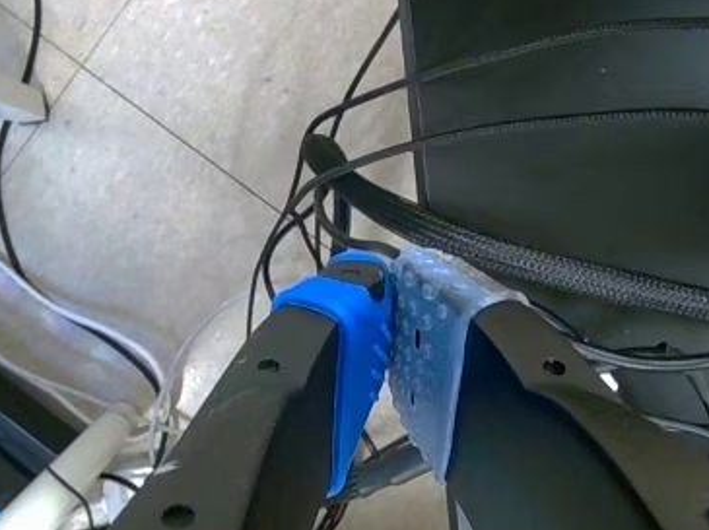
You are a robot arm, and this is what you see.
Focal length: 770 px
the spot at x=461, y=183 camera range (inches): 13.6
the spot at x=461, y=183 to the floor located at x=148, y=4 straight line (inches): 22.7
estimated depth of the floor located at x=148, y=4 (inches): 31.3
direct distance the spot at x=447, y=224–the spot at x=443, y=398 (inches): 9.1
